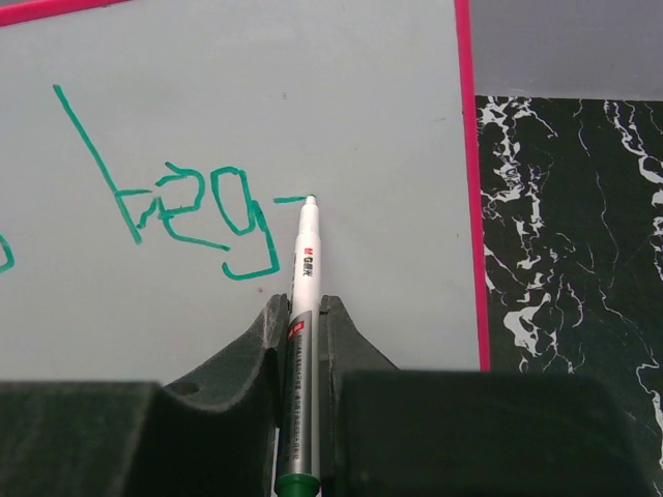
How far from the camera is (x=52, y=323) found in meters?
0.202

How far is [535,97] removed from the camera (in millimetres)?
507

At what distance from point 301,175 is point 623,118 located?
17.49 inches

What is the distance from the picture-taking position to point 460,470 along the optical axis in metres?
0.030

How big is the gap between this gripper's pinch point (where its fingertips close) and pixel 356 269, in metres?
0.066

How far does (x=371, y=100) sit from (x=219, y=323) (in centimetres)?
12.2

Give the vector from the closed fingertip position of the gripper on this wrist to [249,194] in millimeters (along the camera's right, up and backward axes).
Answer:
(-27, 42, -43)

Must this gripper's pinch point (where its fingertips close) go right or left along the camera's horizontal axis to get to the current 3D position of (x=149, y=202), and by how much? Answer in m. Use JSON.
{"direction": "left", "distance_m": 0.068}

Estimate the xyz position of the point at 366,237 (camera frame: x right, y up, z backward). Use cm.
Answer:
(1.6, 0.5, -20.6)

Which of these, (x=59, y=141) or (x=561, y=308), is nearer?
(x=59, y=141)

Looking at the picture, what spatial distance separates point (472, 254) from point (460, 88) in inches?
3.00

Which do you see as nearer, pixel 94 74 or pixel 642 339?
pixel 94 74

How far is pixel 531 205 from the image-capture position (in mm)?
425

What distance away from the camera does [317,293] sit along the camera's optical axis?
0.144 metres

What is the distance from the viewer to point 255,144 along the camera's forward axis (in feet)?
0.608

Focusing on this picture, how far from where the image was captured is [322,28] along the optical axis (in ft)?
0.565

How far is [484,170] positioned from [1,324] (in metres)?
0.412

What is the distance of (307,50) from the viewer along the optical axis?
175 mm

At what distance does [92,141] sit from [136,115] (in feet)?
0.067

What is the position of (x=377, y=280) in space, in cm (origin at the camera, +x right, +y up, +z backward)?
(2.2, -1.5, -21.4)

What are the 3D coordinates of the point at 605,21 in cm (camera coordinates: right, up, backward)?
(27.2, 22.5, -44.4)

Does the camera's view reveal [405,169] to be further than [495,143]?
No

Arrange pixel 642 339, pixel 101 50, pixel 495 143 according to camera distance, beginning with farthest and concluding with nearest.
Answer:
pixel 495 143 → pixel 642 339 → pixel 101 50

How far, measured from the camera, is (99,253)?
193mm

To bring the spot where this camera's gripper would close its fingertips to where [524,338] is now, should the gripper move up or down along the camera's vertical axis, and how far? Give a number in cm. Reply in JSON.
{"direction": "down", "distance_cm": 5.2}

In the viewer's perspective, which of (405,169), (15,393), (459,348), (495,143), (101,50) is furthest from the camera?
(495,143)

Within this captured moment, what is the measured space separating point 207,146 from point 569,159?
15.69 inches
